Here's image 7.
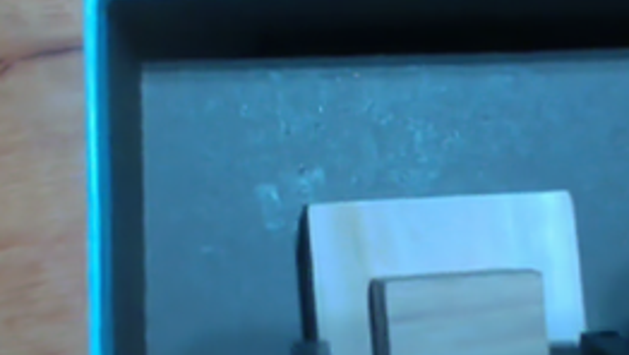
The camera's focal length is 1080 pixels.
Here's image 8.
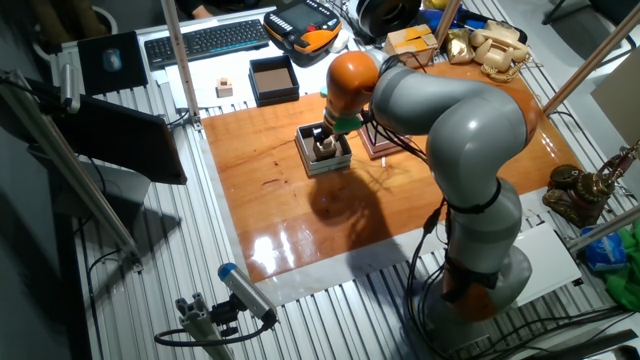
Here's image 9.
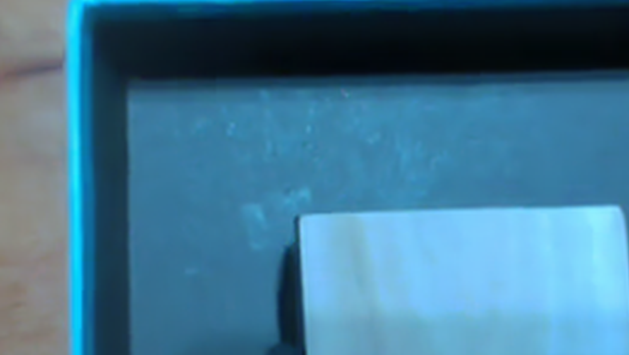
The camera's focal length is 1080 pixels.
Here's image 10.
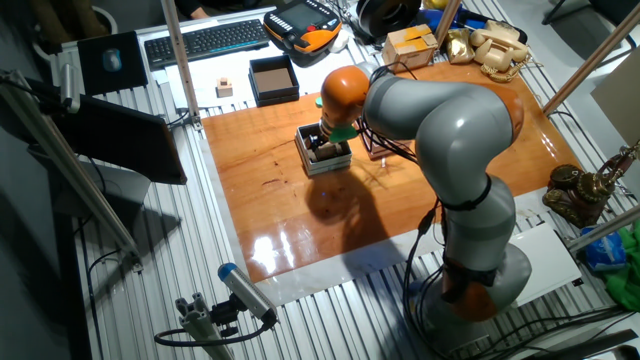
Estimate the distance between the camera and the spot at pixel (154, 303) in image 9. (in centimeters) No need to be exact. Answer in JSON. {"answer_cm": 29}
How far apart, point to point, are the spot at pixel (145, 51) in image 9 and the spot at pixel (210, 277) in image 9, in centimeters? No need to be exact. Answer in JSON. {"answer_cm": 7}
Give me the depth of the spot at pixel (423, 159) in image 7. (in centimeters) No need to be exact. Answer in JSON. {"answer_cm": 30}
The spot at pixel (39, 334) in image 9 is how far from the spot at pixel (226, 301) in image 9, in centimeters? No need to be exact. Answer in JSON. {"answer_cm": 5}
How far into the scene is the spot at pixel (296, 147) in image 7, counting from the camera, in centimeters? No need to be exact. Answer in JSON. {"answer_cm": 30}
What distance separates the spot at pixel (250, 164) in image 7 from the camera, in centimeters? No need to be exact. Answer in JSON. {"answer_cm": 30}
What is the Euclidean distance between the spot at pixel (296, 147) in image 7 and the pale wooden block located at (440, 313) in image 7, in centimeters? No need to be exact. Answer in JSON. {"answer_cm": 8}
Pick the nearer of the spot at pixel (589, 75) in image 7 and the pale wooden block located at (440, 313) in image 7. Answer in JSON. {"answer": "pale wooden block located at (440, 313) in image 7"}
